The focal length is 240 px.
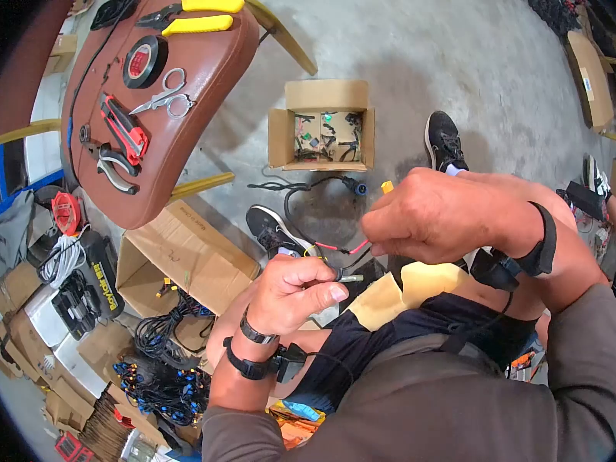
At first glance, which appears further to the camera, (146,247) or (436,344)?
(146,247)

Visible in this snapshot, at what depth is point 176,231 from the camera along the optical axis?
0.61 meters

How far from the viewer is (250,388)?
276 mm

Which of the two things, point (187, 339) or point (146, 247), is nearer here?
point (146, 247)

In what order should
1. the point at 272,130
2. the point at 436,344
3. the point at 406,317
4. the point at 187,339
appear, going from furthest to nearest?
the point at 187,339, the point at 272,130, the point at 406,317, the point at 436,344

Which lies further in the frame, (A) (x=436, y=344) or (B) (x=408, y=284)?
(B) (x=408, y=284)

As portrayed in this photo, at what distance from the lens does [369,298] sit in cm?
51.6

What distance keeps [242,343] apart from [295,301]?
0.11 metres

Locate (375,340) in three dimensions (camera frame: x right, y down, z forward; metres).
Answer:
(0.134, 0.220, 0.424)

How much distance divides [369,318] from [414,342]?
15.3cm

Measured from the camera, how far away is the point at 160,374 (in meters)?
0.95

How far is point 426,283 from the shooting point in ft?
1.43

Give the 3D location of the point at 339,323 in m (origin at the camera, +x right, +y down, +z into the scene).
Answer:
(0.070, 0.208, 0.499)

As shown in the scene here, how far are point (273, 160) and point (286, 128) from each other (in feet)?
0.30

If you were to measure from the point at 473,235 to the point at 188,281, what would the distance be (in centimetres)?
60.8

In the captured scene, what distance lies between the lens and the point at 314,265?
23.6 centimetres

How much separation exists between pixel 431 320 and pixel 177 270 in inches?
23.78

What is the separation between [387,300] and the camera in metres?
0.48

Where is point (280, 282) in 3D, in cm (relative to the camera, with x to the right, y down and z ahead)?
(-2.8, 5.1, 23.1)

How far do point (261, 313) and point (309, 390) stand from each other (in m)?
0.26

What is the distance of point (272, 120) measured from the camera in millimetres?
497

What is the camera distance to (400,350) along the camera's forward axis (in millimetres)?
356

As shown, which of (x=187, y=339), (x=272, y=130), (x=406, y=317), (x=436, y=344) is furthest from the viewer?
(x=187, y=339)
